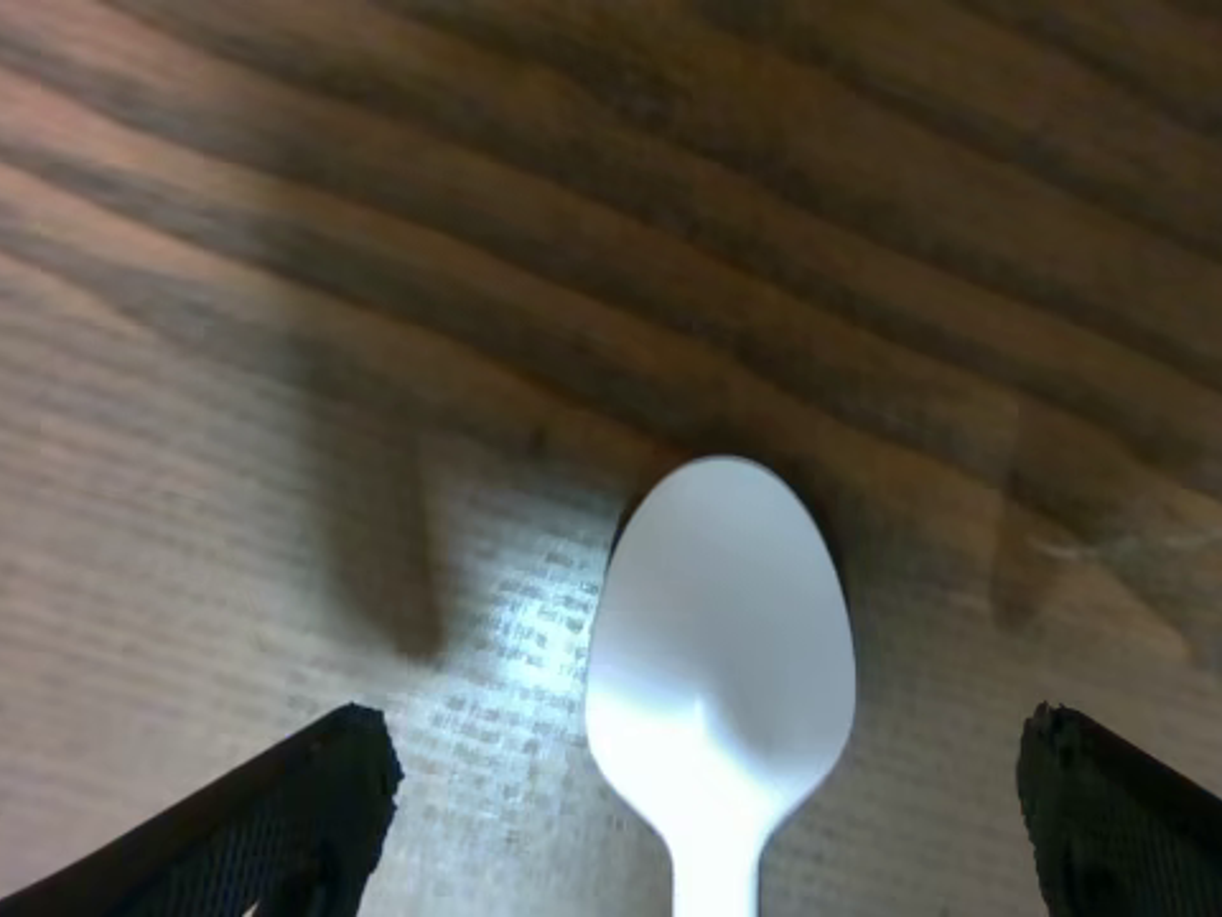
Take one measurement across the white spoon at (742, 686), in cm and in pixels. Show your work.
Physical size ≈ 3.3 cm
Endpoints: (589, 686), (854, 686)
Size in pixels = 854 - 589 = 265 px
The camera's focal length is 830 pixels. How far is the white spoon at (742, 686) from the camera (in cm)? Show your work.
Distance = focal length * physical size / size in pixels = 830 * 3.3 / 265 = 10.3 cm
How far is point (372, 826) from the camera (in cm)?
9.9
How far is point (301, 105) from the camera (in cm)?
8.6
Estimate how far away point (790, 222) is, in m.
0.091
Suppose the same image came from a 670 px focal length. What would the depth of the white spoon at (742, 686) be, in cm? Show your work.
Distance = focal length * physical size / size in pixels = 670 * 3.3 / 265 = 8.3 cm
